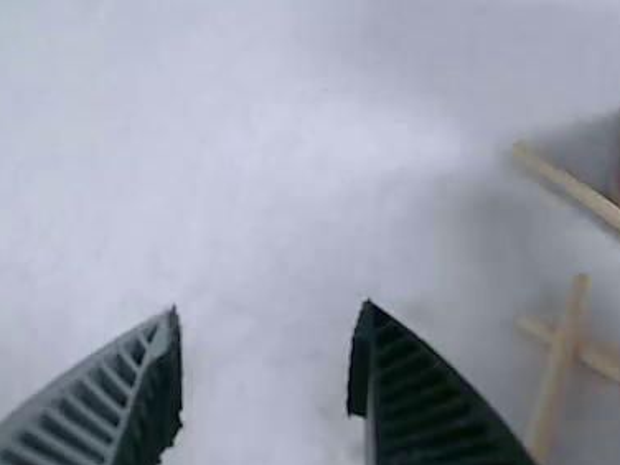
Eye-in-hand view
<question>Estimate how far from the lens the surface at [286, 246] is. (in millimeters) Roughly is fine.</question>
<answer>About 253 millimeters.</answer>
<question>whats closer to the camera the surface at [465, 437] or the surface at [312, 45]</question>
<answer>The surface at [465, 437].</answer>
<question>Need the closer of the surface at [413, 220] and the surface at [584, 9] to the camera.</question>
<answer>The surface at [413, 220].</answer>
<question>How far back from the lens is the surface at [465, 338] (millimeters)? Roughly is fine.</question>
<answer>About 228 millimeters.</answer>
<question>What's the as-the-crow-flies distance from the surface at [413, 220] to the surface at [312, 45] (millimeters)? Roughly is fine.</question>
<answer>About 102 millimeters.</answer>
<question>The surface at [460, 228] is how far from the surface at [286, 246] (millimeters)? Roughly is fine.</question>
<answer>About 58 millimeters.</answer>
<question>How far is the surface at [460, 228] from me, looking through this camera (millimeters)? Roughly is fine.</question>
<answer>About 253 millimeters.</answer>
